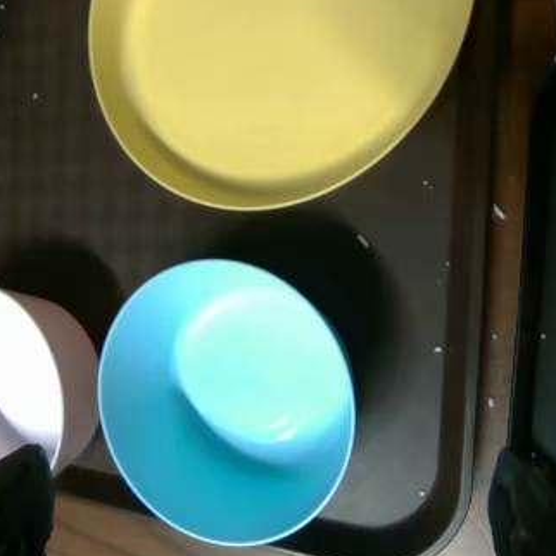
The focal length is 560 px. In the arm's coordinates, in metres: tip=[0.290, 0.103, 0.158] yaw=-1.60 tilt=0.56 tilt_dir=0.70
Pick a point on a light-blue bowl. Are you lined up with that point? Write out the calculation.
Light-blue bowl: pixel (225, 368)
Where the gripper would land: (411, 364)
Offset right in the picture ≈ -0.090 m
Offset up in the picture ≈ -0.008 m
Picture right, in the arm's axes = (cos(yaw), sin(yaw)) = (cos(-1.60), sin(-1.60)) = (-0.029, -1.000)
Picture up, in the arm's axes = (-sin(yaw), cos(yaw)) = (1.000, -0.029)
Move = offset right * picture right + offset up * picture up = -0.090 * (-0.029, -1.000) + (-0.008) * (1.000, -0.029) = (-0.005, 0.090) m
Goal = tip + move = (0.290, 0.103) + (-0.005, 0.090) = (0.285, 0.193) m
Length of the move = sqrt((-0.005)^2 + 0.090^2) = 0.090 m
Lined up (within 0.02 m)? 0.090 >= 0.02, so no
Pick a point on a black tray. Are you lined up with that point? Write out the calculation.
Black tray: pixel (75, 227)
Where the gripper would land: (411, 364)
Offset right in the picture ≈ -0.188 m
Offset up in the picture ≈ 0.067 m
Picture right, in the arm's axes = (cos(yaw), sin(yaw)) = (cos(-1.60), sin(-1.60)) = (-0.029, -1.000)
Picture up, in the arm's axes = (-sin(yaw), cos(yaw)) = (1.000, -0.029)
Move = offset right * picture right + offset up * picture up = -0.188 * (-0.029, -1.000) + 0.067 * (1.000, -0.029) = (0.072, 0.186) m
Goal = tip + move = (0.290, 0.103) + (0.072, 0.186) = (0.362, 0.289) m
Length of the move = sqrt(0.072^2 + 0.186^2) = 0.199 m
Lined up (within 0.02 m)? 0.199 >= 0.02, so no
